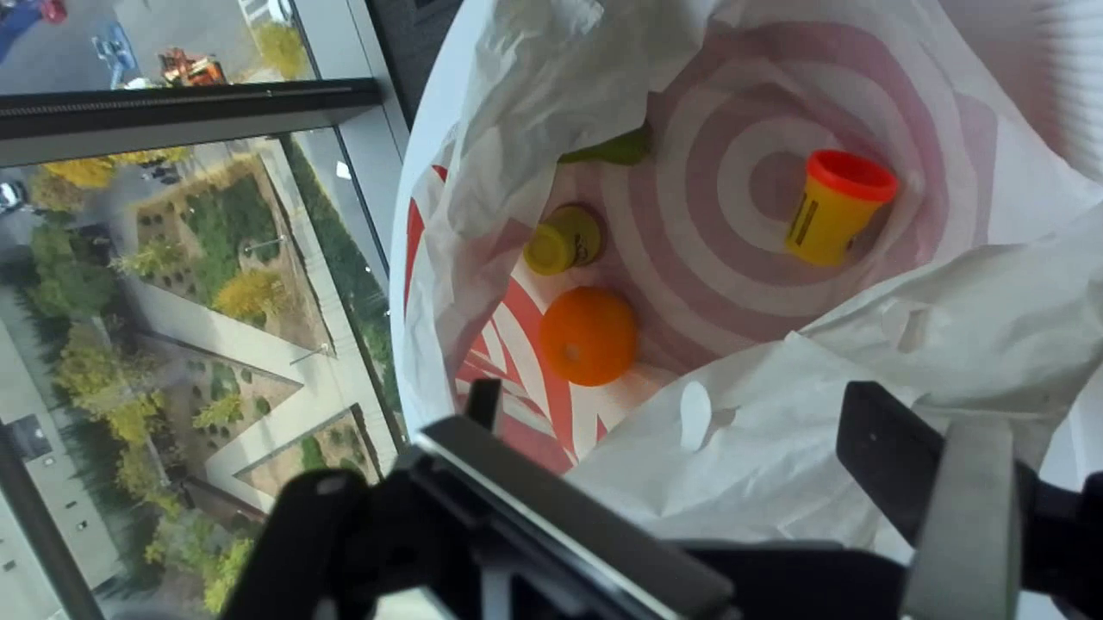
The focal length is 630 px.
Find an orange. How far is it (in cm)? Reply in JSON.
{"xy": [589, 335], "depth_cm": 47.0}
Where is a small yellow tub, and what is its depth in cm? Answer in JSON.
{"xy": [565, 240], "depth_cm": 45.5}
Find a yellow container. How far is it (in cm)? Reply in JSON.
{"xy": [814, 220], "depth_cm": 38.5}
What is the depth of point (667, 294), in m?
0.476
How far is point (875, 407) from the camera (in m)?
0.146
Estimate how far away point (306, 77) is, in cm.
162.9
